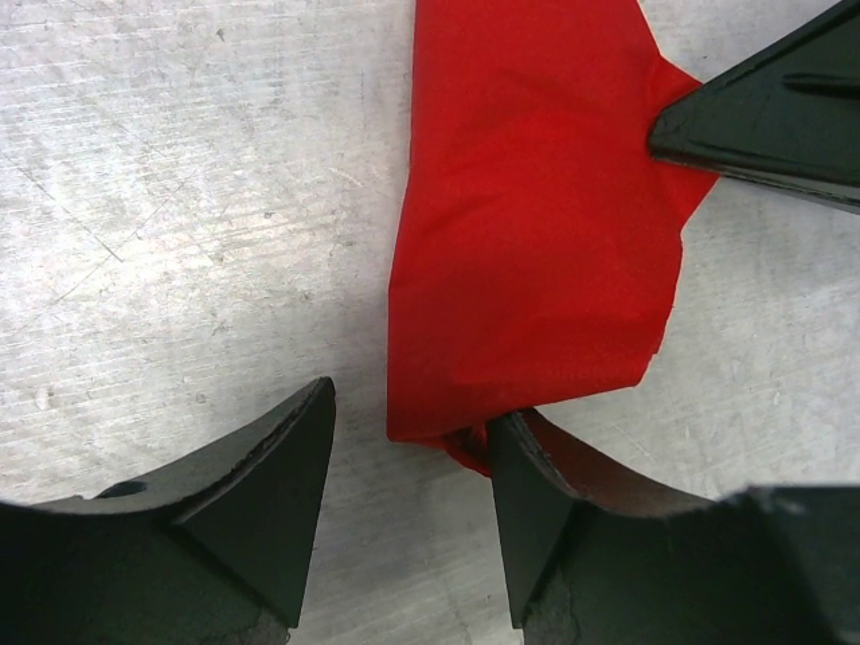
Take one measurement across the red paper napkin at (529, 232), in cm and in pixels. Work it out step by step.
Actual size ~ 8.6 cm
Opposite edges: (401, 220), (680, 247)
Size in pixels = sqrt((680 - 401)**2 + (247 - 220)**2) = 280 px
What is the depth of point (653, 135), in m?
0.160
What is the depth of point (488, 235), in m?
0.138
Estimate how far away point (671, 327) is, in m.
0.180
